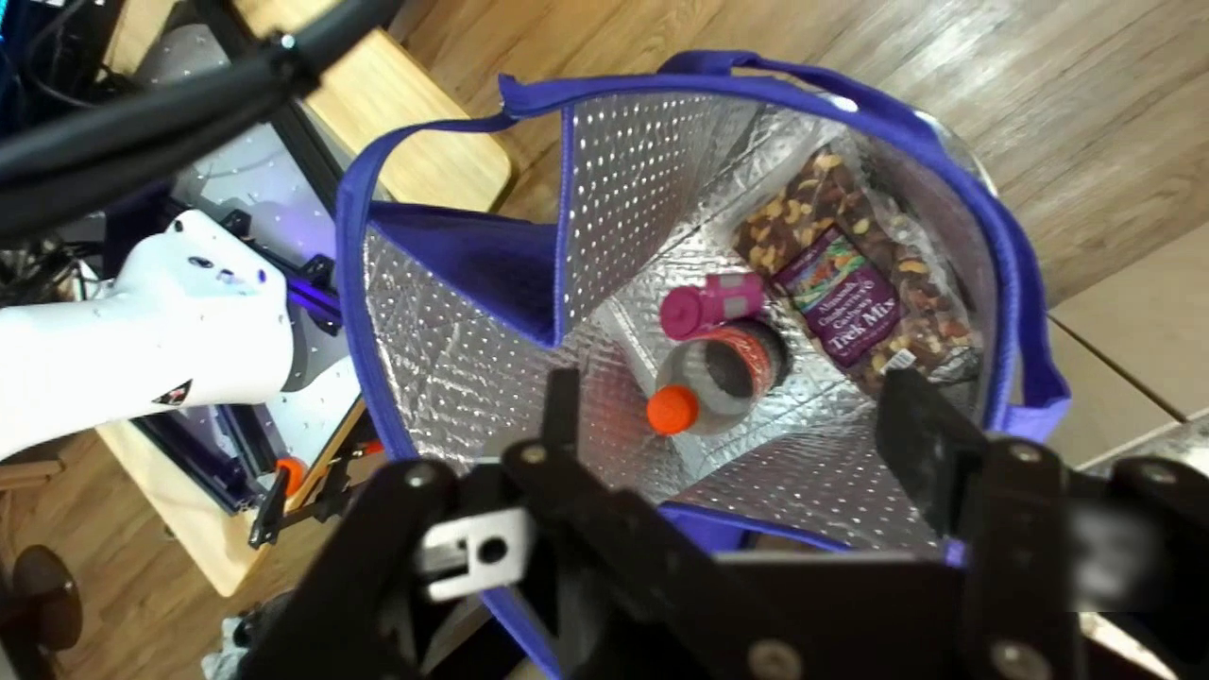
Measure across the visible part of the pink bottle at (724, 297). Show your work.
Actual size ≈ 9.5 cm
Opposite edges: (659, 321), (763, 284)
Apparent size = √((763 - 659)² + (321 - 284)²) = 110 px
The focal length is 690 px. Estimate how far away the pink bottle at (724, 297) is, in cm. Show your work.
Depth = focal length · actual size / apparent size = 690 · 9.5 / 110 = 59.6 cm
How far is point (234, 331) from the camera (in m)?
0.668
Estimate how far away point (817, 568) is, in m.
0.096
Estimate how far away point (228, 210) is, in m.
0.755
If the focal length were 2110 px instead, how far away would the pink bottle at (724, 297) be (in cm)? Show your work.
Depth = focal length · actual size / apparent size = 2110 · 9.5 / 110 = 182.2 cm
